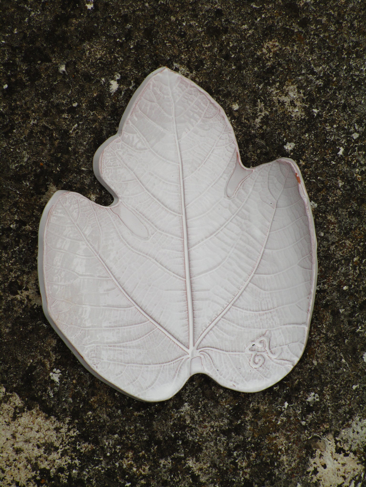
- Does the white leaf-shaped dish at x=179, y=252 measure wider than 440 mm across? Write 1 for yes and 0 for no.
- 0
- Estimate depth: the white leaf-shaped dish at x=179, y=252. Roughly is fine.
- About 241 mm.
